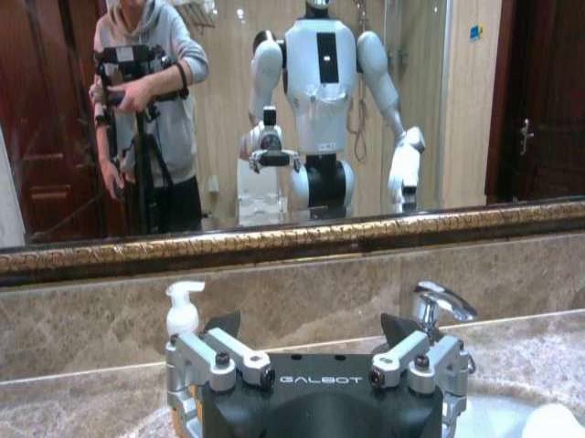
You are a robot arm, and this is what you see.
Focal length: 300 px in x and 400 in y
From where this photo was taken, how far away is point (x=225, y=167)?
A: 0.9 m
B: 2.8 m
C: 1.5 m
B
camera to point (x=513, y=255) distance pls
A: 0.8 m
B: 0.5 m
B
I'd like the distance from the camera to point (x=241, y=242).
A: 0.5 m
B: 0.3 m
A
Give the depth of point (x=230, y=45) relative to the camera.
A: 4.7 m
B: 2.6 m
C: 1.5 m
B
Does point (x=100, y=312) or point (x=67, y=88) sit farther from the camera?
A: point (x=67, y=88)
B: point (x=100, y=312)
A
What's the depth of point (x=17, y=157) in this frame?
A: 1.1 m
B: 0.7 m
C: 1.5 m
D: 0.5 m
C
